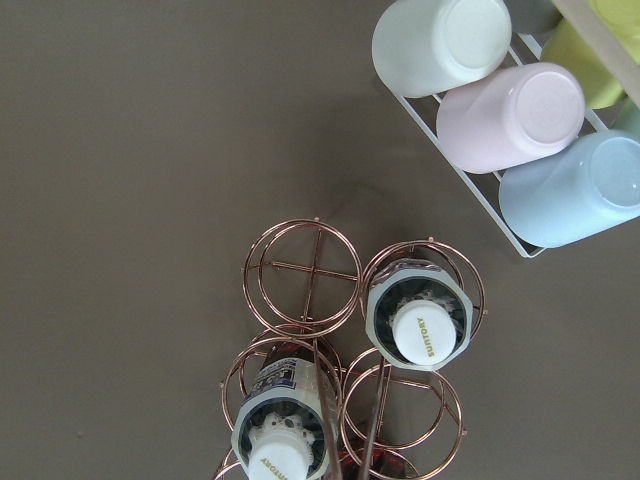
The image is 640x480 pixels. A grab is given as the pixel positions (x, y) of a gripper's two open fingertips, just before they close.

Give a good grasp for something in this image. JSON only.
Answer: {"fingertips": [[411, 380], [439, 259]]}

